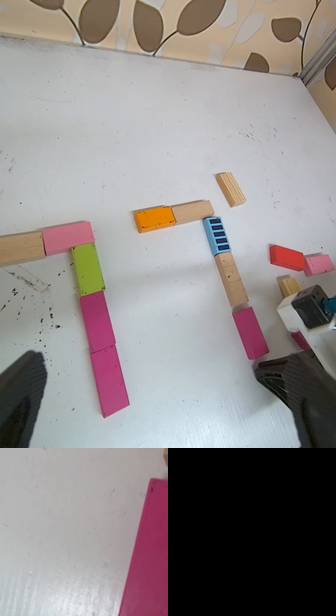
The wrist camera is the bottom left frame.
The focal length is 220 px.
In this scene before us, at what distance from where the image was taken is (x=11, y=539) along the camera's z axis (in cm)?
12.4

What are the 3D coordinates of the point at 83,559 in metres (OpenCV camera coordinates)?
(0.001, 0.013, 0.107)

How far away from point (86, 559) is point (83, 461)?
0.143ft

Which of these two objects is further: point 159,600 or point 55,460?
point 55,460

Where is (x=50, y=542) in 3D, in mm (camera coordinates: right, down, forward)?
(-16, 6, 115)

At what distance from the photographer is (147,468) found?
9.6 centimetres

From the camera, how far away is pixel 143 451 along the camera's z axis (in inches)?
3.82

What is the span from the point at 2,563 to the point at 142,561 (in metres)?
0.08

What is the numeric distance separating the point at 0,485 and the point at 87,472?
5.1 cm

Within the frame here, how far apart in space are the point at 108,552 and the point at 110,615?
0.092ft

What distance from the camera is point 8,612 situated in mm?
123

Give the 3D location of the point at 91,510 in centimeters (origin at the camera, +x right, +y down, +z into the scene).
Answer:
(0.4, -0.9, 10.6)

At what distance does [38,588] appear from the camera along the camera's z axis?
11.7cm

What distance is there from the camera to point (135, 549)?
0.08 meters

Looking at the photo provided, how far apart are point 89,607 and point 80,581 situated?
0.041ft

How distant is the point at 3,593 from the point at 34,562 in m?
0.03

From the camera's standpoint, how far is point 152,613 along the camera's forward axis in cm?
7.8

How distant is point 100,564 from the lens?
0.339 ft

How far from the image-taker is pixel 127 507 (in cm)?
9.9
